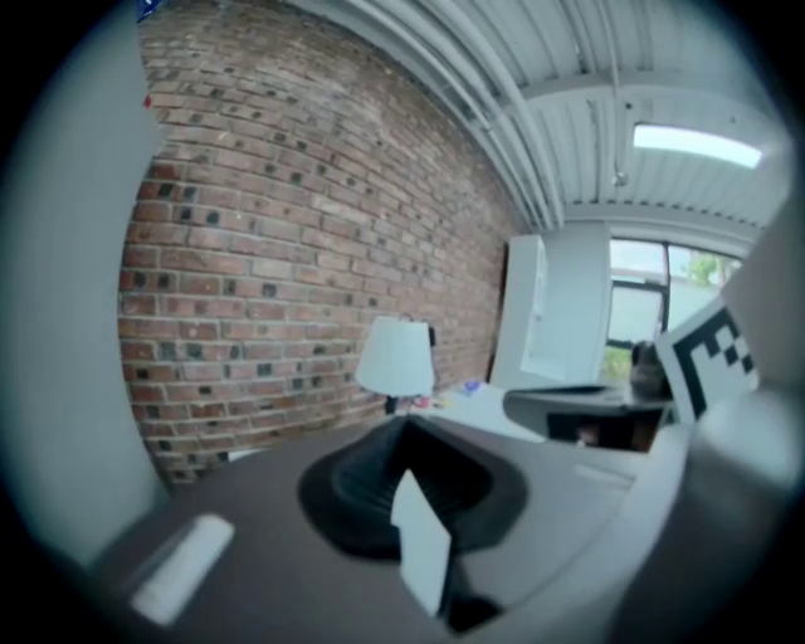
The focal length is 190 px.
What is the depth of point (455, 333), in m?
1.165
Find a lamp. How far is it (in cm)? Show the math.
Pixel: (395, 355)
Edge pixels: (357, 364), (432, 364)
Apparent span = 432 - 357 = 75 px
True span ~ 19.0 cm
Distance from the camera = focal length * true span / apparent span = 190 * 19.0 / 75 = 48.1 cm
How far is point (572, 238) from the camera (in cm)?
184.4
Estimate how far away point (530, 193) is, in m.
1.557
